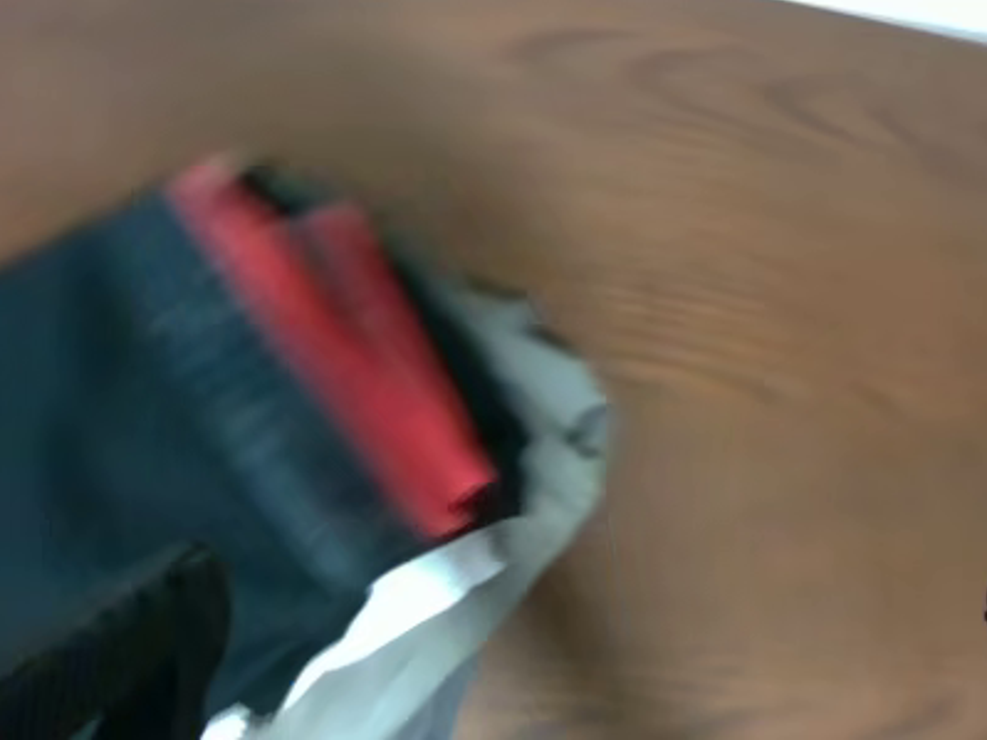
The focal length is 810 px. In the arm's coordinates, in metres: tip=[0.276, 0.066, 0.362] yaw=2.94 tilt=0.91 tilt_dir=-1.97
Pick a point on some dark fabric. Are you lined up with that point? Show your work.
Dark fabric: at (80, 426)
Going straight down, the gripper lands at: (437, 642)
Gap right in the picture ~ -0.134 m
Gap up in the picture ~ 0.062 m
Picture right, in the arm's axes = (cos(yaw), sin(yaw)) = (cos(2.94), sin(2.94)) = (-0.980, 0.200)
Picture up, in the arm's axes = (-sin(yaw), cos(yaw)) = (-0.200, -0.980)
Move = gap right * picture right + gap up * picture up = -0.134 * (-0.980, 0.200) + 0.062 * (-0.200, -0.980) = (0.119, -0.088) m
Target = tip + move = (0.276, 0.066) + (0.119, -0.088) = (0.395, -0.022) m
Length of the move = sqrt(0.119**2 + (-0.088)**2) = 0.148 m
Lined up (within 0.02 m)? 0.148 >= 0.02, so no
